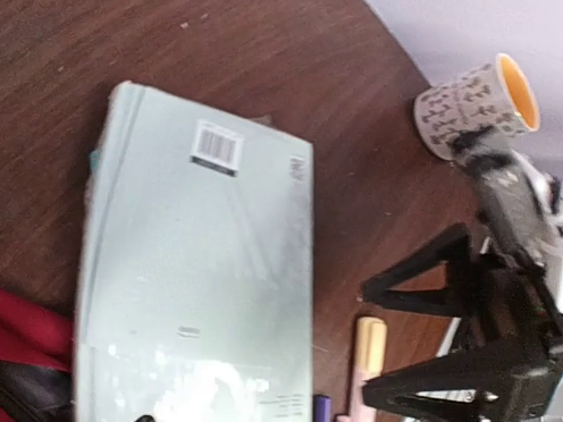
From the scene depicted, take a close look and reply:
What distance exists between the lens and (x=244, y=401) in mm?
206

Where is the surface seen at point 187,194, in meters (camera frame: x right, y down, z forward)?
(-0.055, -0.010, 0.222)

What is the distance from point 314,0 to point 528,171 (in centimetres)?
32.9

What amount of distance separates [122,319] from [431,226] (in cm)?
31.9

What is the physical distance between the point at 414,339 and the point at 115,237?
0.28 metres

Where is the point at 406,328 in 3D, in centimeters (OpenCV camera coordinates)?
(11.8, 10.9, 33.3)

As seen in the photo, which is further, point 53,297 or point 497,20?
point 497,20

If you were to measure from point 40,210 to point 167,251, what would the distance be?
0.281 ft

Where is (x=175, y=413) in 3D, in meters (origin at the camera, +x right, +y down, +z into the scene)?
(-0.058, 0.108, 0.180)

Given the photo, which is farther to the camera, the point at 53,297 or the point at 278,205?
the point at 278,205

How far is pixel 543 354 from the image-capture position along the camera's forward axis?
0.13 metres

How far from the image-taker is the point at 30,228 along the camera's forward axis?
19.4cm

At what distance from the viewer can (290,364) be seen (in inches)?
9.12

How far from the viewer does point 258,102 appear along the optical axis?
301mm

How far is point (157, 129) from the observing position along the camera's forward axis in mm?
221

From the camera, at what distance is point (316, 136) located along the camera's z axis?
32.4 centimetres

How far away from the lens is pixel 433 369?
0.15 metres

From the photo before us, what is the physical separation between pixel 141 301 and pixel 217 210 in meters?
0.07

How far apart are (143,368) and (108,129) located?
13.5 centimetres

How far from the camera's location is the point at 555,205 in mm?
129

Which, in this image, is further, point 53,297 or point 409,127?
point 409,127

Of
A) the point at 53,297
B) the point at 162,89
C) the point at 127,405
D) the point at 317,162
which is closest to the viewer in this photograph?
the point at 127,405

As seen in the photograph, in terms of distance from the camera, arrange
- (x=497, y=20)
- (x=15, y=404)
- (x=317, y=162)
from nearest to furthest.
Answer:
1. (x=15, y=404)
2. (x=317, y=162)
3. (x=497, y=20)
